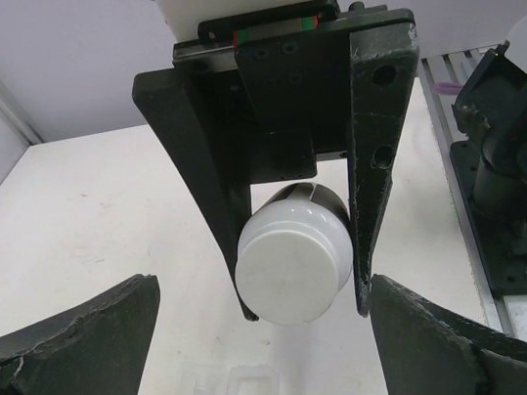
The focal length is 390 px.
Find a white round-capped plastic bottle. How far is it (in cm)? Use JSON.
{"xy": [294, 248], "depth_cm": 13.9}
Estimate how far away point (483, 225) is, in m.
0.361
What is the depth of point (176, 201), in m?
0.511
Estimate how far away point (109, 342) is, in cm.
10.6
